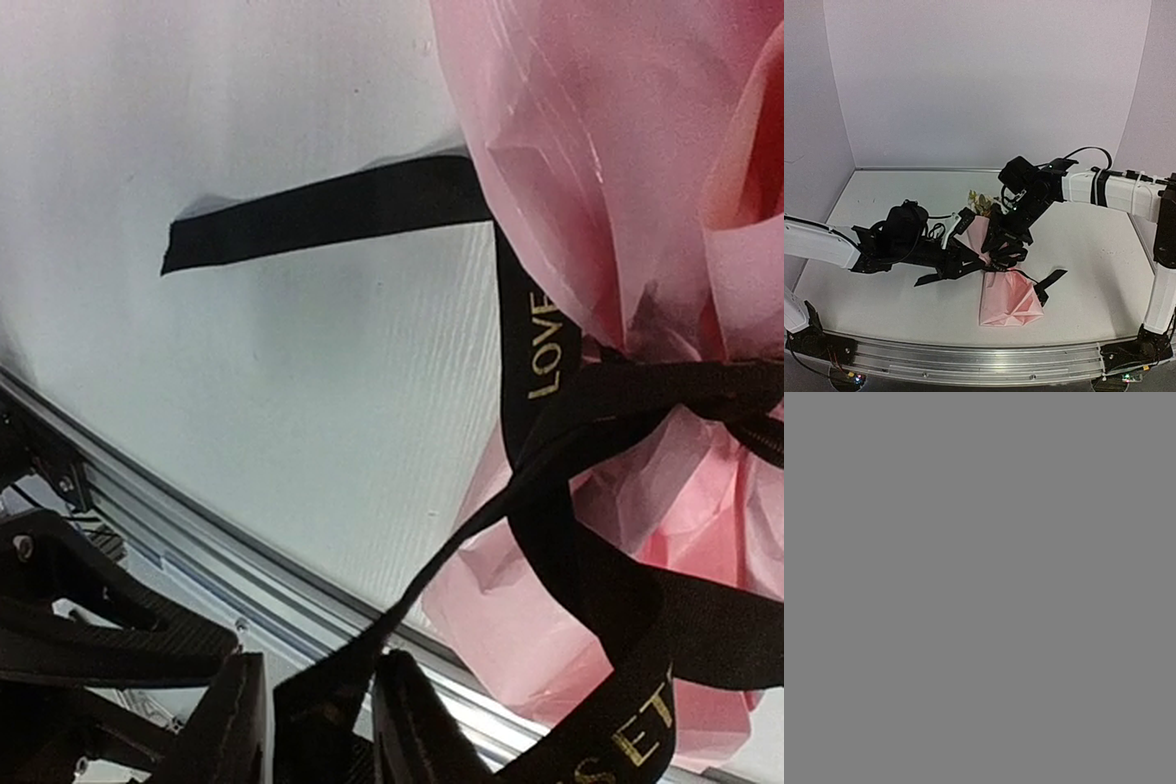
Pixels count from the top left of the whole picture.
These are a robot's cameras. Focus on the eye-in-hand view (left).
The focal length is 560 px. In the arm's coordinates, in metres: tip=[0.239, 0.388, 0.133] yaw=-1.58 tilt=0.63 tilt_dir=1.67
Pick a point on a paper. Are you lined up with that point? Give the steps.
Paper: pixel (590, 164)
Going straight down, the gripper lands at: (547, 379)
Error right in the image ≈ 0.012 m
Error up in the image ≈ 0.081 m
Image right, in the arm's axes = (cos(yaw), sin(yaw)) = (cos(-1.58), sin(-1.58)) = (-0.009, -1.000)
Image up, in the arm's axes = (-sin(yaw), cos(yaw)) = (1.000, -0.009)
Move = error right × image right + error up × image up = 0.012 × (-0.009, -1.000) + 0.081 × (1.000, -0.009) = (0.081, -0.013) m
Goal = tip + move = (0.239, 0.388) + (0.081, -0.013) = (0.320, 0.375) m
Distance to move = √(0.081² + (-0.013)²) = 0.082 m
Lined up (within 0.02 m)? 0.082 ≥ 0.02, so no
